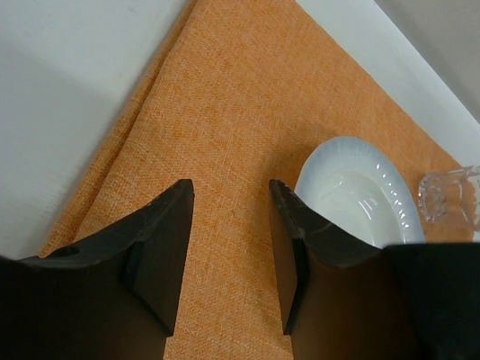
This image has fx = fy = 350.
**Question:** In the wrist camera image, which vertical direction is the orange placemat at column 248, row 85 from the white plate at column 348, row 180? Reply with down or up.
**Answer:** Up.

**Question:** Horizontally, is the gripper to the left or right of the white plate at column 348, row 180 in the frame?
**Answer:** Left.

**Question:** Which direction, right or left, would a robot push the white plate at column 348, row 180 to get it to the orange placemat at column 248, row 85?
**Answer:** Left.

